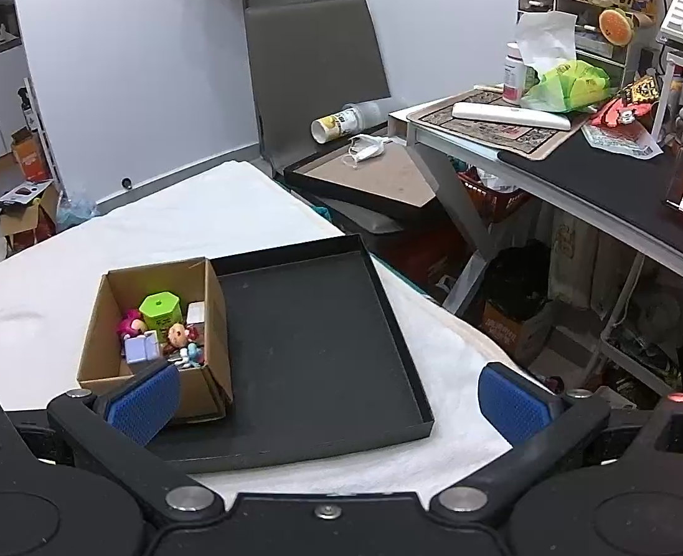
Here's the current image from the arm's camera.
The depth of point (x=578, y=100) is 21.7 inches.
The depth of point (x=345, y=75) is 45.4 inches.
The depth of point (x=12, y=88) is 82.4 inches.
The depth of point (x=93, y=149) is 63.6 inches.
The depth of point (x=438, y=93) is 44.0 inches.
The depth of point (x=608, y=75) is 23.6 inches.
